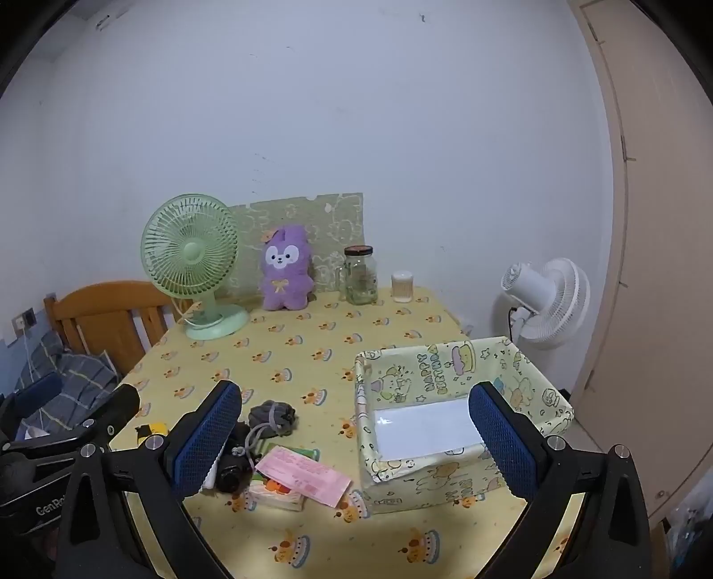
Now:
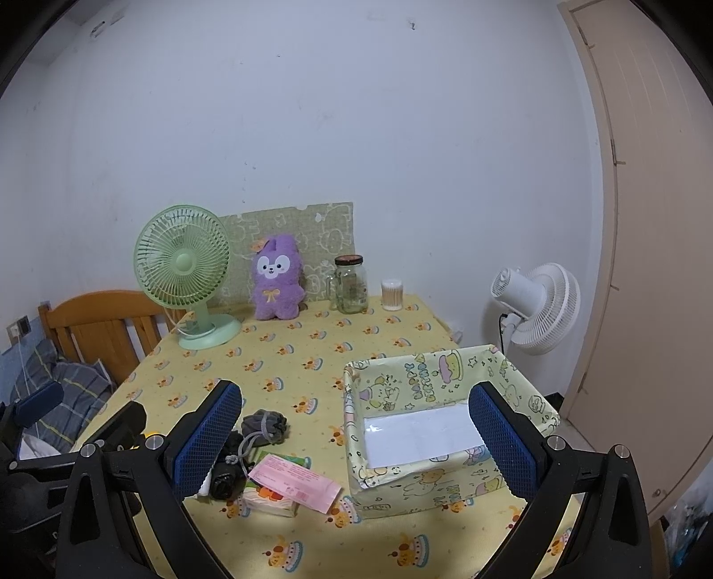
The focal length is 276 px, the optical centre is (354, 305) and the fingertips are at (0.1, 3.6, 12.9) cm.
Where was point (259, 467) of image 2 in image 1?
[266, 459]
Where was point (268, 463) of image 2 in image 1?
[277, 456]
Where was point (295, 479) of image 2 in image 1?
[304, 472]
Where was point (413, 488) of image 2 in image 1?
[426, 482]
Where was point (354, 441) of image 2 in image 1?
[367, 433]
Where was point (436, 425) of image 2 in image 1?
[448, 418]
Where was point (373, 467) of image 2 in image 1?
[387, 460]
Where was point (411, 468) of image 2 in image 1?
[426, 461]
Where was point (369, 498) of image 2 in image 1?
[381, 492]
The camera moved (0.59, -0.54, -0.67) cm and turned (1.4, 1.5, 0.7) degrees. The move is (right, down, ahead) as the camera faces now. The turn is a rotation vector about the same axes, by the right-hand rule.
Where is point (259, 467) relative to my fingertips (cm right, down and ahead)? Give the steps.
Match in image 1: (266, 459)
Lens distortion: too large to triangulate
Estimated depth: about 24.6 cm
Right of the camera: about -10.2 cm
Down from the camera: about 17.4 cm
Offset = (right, down, depth) - fingertips = (-10.2, 17.4, 24.6) - (0.1, 3.6, 12.9) = (-10.3, 13.8, 11.7) cm
If I closed now, would that point be between the fingertips? no
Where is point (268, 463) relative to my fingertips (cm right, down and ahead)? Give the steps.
Match in image 1: (277, 456)
Lens distortion: too large to triangulate
Estimated depth: about 25.1 cm
Right of the camera: about -9.2 cm
Down from the camera: about 17.1 cm
Offset = (right, down, depth) - fingertips = (-9.2, 17.1, 25.1) - (0.1, 3.6, 12.9) = (-9.3, 13.5, 12.2) cm
If I closed now, would that point be between the fingertips? no
